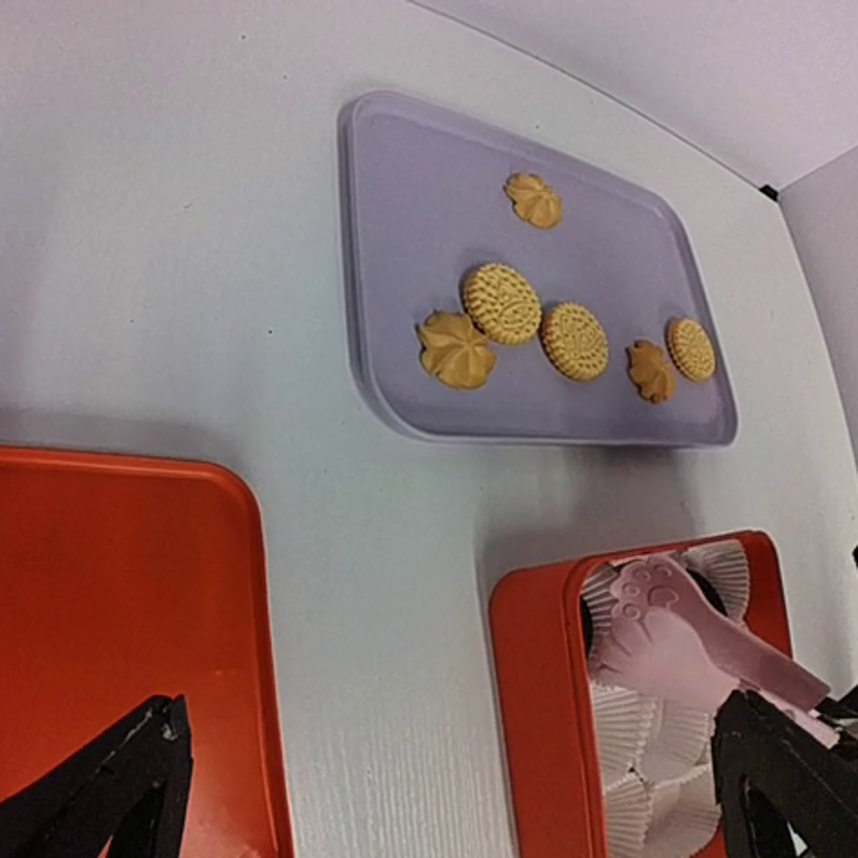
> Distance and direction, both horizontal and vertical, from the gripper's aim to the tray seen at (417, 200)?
The alignment correction needed for the tray in the gripper's frame is 2.1 centimetres to the left and 5.9 centimetres up.
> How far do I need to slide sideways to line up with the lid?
The TCP must translate sideways to align with the lid, by 14.3 centimetres to the left.
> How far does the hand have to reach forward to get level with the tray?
Along the tool axis, the tray sits beyond the tool tip by 29.7 centimetres.
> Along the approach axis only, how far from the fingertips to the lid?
Ignoring sideways offset, the lid is ahead of the fingertips along the tool axis by 7.4 centimetres.
